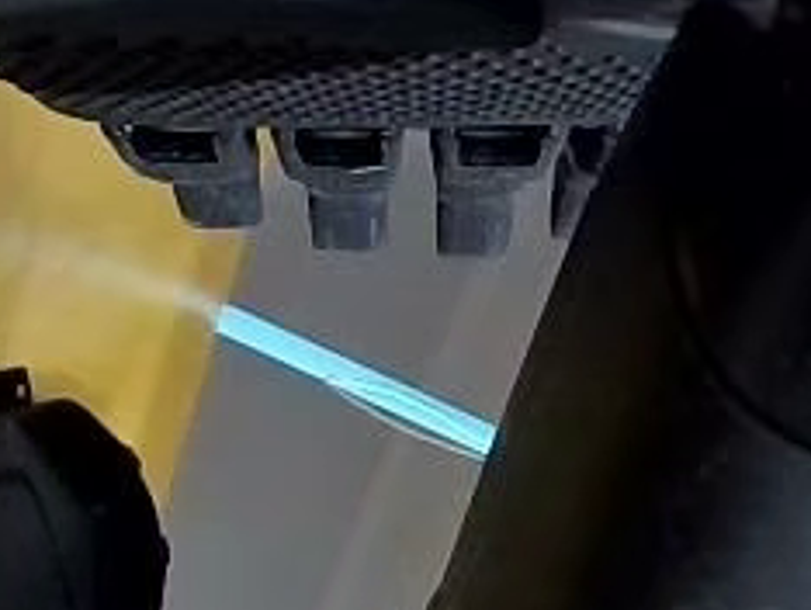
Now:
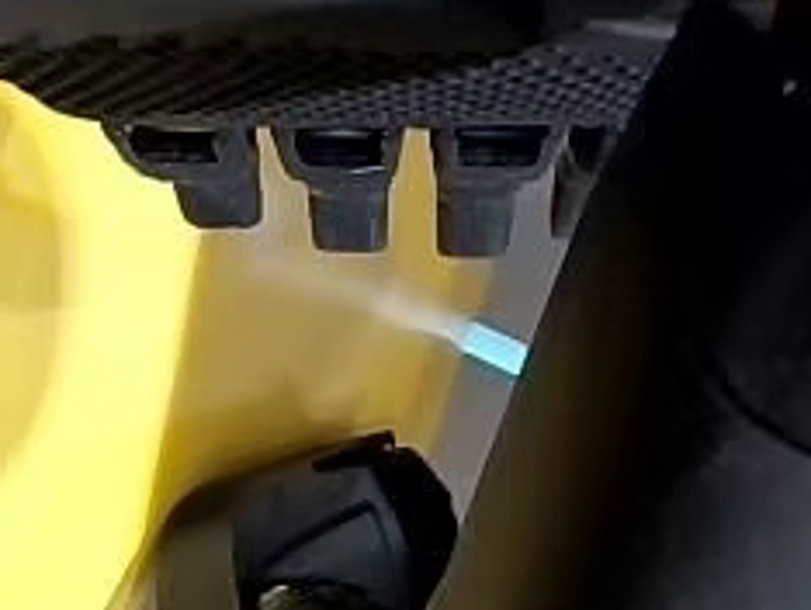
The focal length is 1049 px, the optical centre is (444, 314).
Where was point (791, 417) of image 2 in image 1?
on the gripper
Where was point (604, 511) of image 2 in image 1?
on the gripper
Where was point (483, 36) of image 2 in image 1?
on the gripper
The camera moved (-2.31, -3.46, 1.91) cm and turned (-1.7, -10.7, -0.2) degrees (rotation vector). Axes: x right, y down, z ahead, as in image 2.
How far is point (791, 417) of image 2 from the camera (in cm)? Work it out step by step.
Match in image 1: it moves with the camera, so can't triangulate
Estimated depth ≈ 5.9 cm
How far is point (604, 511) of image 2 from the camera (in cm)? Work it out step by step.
Match in image 1: it moves with the camera, so can't triangulate
Estimated depth ≈ 6.6 cm
